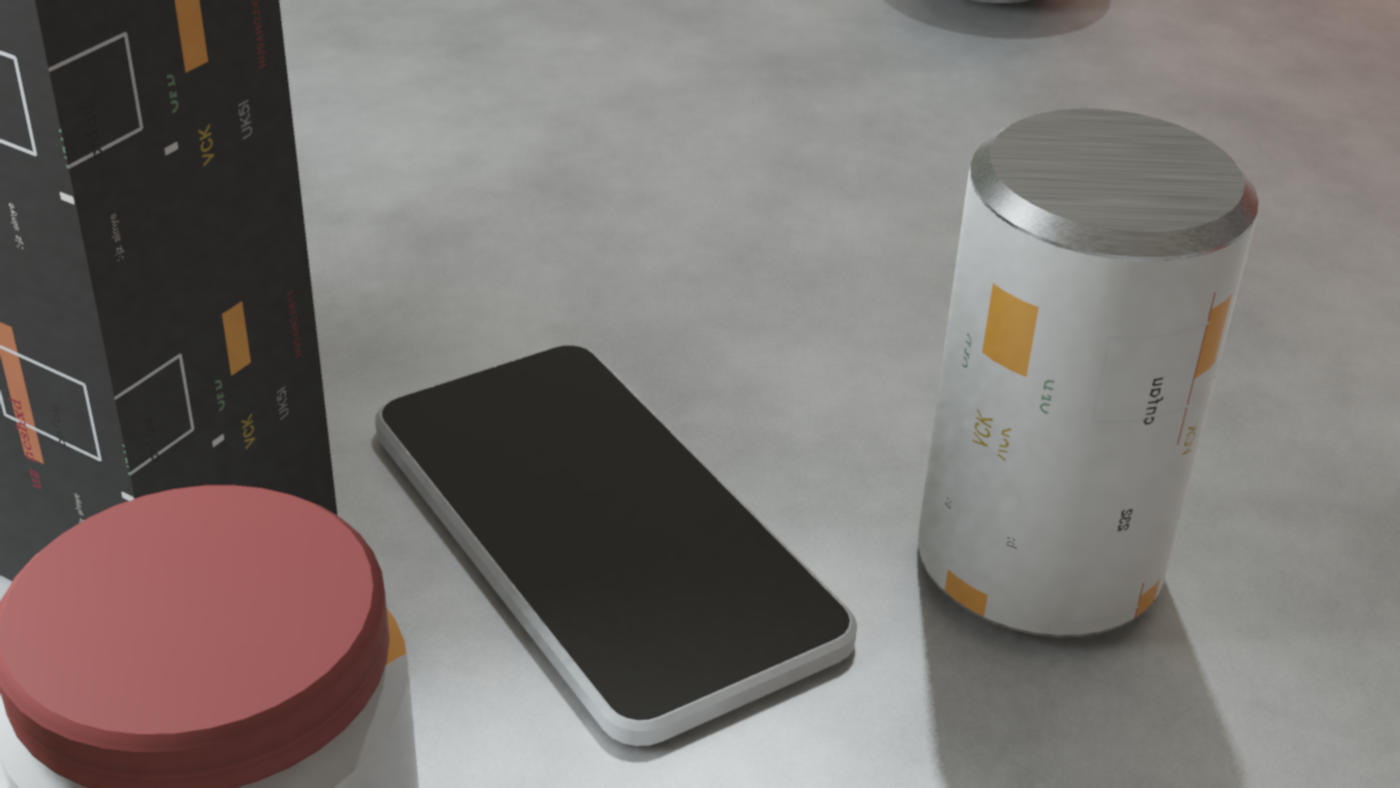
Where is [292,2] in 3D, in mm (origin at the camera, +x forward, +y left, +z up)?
(754, 173, 167)

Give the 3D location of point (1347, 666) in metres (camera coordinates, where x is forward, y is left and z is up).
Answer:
(0.453, -0.165, -0.070)

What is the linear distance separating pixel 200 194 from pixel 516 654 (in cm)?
13.8

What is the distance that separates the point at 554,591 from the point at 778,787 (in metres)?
0.080

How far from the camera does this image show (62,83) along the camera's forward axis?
34.7cm

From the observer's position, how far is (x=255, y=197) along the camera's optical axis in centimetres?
40.8

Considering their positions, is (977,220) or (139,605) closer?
(139,605)

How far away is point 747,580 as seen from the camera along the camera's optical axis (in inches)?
18.08

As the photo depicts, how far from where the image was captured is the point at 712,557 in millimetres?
466

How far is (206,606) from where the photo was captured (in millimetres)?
306

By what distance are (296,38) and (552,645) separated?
0.377m

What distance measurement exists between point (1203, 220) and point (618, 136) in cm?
31.7

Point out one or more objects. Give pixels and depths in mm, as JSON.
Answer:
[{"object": "can", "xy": [1079, 365], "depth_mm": 403}]

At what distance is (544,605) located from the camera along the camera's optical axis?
449 mm

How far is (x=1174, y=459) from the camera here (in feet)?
1.400

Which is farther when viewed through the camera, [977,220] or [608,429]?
[608,429]

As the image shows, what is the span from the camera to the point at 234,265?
41.0 cm

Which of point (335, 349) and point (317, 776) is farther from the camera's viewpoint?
point (335, 349)
